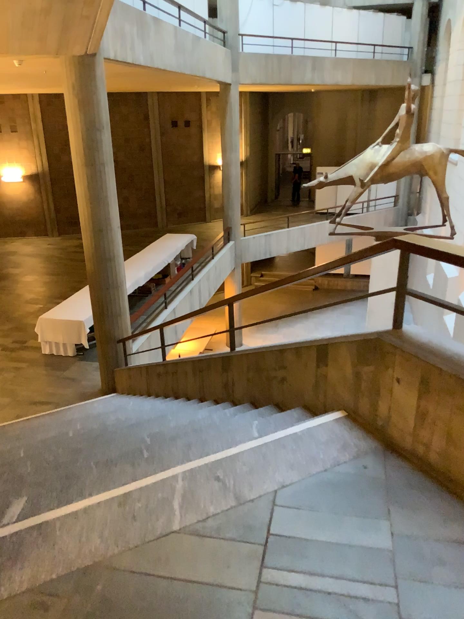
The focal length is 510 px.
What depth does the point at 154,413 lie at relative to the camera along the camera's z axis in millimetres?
4062

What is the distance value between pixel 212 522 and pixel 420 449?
97 cm

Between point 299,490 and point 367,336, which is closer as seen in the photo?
point 299,490

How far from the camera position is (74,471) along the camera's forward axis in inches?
111

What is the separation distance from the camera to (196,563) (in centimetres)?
179

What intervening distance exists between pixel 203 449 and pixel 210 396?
1692mm

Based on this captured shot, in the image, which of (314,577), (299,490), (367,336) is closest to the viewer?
(314,577)

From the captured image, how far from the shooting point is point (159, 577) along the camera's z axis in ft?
5.71

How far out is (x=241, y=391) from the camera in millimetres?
3783

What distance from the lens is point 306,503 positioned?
2082 mm

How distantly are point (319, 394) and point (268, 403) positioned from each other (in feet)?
2.03

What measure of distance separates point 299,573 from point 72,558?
81 cm

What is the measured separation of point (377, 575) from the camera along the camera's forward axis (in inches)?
68.3

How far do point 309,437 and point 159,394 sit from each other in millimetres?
2626

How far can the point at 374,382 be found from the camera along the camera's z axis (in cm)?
246

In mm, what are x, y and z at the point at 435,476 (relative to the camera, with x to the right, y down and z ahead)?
(873, 743, 2182)

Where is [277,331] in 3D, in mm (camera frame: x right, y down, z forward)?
(318, 193, 3453)

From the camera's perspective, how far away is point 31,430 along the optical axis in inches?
181

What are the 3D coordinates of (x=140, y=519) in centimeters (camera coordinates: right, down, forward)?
(-36, 85, 201)

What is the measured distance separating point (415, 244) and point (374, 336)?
0.48 metres

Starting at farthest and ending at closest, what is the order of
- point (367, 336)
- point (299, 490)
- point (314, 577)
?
point (367, 336)
point (299, 490)
point (314, 577)

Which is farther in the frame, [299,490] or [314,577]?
[299,490]
